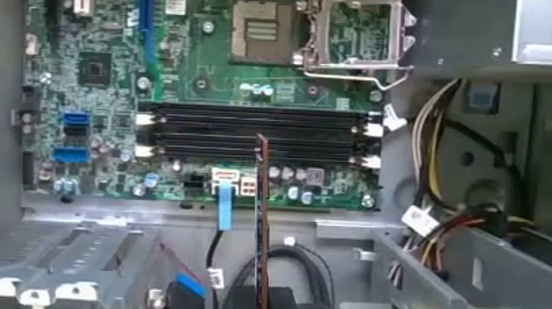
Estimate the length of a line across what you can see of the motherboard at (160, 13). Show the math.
Real size ≈ 24.2 cm
Edge pixels: (25, 9), (393, 21)
Size in pixels = √((393 - 25)² + (21 - 9)²) = 368 px
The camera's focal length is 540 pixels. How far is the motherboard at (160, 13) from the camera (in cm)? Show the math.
Depth = focal length · real size / size in pixels = 540 · 24.2 / 368 = 35.5 cm
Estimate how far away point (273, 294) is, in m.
0.164
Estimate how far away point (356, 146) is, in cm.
35.7
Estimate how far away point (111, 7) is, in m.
0.356
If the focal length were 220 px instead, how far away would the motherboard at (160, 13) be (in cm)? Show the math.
Depth = focal length · real size / size in pixels = 220 · 24.2 / 368 = 14.5 cm
